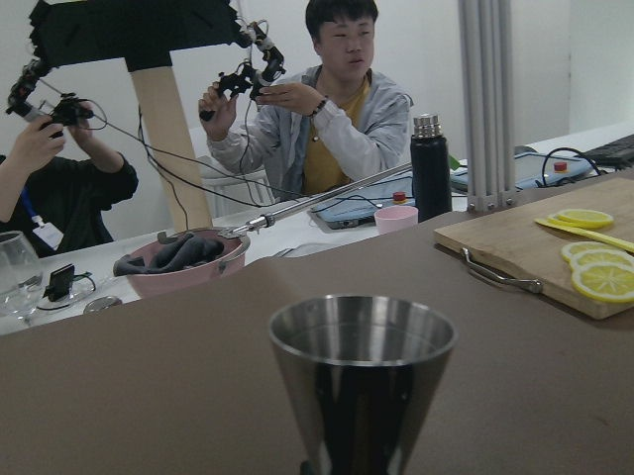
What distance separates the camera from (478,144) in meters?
0.630

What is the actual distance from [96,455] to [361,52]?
1262mm

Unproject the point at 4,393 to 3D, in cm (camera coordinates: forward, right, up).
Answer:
(41.1, -28.1, -13.8)

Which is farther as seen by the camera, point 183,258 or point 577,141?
point 577,141

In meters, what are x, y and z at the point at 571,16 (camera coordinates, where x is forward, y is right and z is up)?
(2.149, 1.189, 1.052)

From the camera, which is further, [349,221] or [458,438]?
[349,221]

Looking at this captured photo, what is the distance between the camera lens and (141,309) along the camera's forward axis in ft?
1.755

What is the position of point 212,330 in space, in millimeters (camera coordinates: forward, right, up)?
(464, -106, -91)

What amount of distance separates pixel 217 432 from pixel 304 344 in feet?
0.748

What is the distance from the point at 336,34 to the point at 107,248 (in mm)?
857

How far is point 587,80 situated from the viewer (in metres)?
2.166

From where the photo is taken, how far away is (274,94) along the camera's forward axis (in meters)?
1.246

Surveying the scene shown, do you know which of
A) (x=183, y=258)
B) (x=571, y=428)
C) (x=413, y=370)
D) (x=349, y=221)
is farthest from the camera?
(x=349, y=221)

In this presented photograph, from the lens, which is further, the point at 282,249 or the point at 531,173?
the point at 531,173

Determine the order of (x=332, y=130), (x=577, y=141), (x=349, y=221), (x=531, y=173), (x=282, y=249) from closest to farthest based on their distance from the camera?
(x=282, y=249)
(x=349, y=221)
(x=531, y=173)
(x=332, y=130)
(x=577, y=141)

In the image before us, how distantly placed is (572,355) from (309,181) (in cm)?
124.3

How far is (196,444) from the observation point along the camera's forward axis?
31.8 centimetres

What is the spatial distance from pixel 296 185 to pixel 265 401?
125.3cm

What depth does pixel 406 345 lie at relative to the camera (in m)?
0.136

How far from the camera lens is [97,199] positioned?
1359 millimetres

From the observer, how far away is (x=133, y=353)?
1.454ft

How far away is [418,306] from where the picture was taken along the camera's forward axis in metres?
0.136

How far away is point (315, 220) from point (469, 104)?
1.784ft
